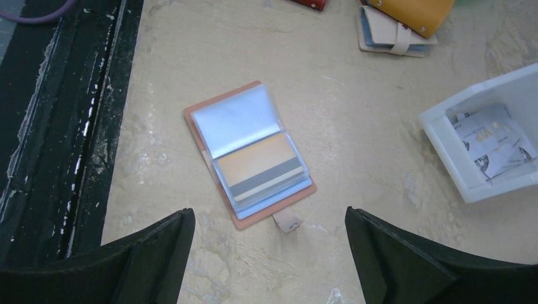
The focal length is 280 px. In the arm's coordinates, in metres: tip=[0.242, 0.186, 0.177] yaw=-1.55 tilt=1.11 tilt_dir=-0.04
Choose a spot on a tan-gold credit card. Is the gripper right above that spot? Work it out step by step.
Tan-gold credit card: pixel (264, 164)
Going straight down, the gripper lands at: (251, 243)
Gap right in the image ≈ 0.012 m
Gap up in the image ≈ 0.086 m
Image right, in the arm's axes = (cos(yaw), sin(yaw)) = (cos(-1.55), sin(-1.55)) = (0.021, -1.000)
Image up, in the arm's axes = (-sin(yaw), cos(yaw)) = (1.000, 0.021)
Move = gap right × image right + gap up × image up = 0.012 × (0.021, -1.000) + 0.086 × (1.000, 0.021) = (0.086, -0.010) m
New position = tip + move = (0.242, 0.186) + (0.086, -0.010) = (0.328, 0.176) m
Distance to move = √(0.086² + (-0.010)²) = 0.087 m
Lined up (within 0.02 m)? 0.087 ≥ 0.02, so no
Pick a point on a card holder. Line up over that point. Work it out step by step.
Card holder: pixel (386, 36)
Going straight down, the gripper lands at: (251, 243)
Gap right in the image ≈ 0.186 m
Gap up in the image ≈ 0.281 m
Image right, in the arm's axes = (cos(yaw), sin(yaw)) = (cos(-1.55), sin(-1.55)) = (0.021, -1.000)
Image up, in the arm's axes = (-sin(yaw), cos(yaw)) = (1.000, 0.021)
Move = gap right × image right + gap up × image up = 0.186 × (0.021, -1.000) + 0.281 × (1.000, 0.021) = (0.285, -0.180) m
New position = tip + move = (0.242, 0.186) + (0.285, -0.180) = (0.527, 0.006) m
Distance to move = √(0.285² + (-0.180)²) = 0.337 m
Lined up before moving (within 0.02 m)? 0.337 ≥ 0.02, so no
